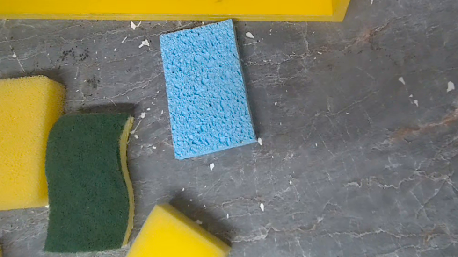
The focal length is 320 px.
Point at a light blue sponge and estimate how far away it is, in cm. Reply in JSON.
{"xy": [210, 116], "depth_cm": 29.8}
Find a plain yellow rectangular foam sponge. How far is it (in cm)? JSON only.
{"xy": [176, 256], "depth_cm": 25.4}
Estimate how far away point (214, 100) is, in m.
0.301
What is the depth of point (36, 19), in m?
0.343
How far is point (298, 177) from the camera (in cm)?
29.5
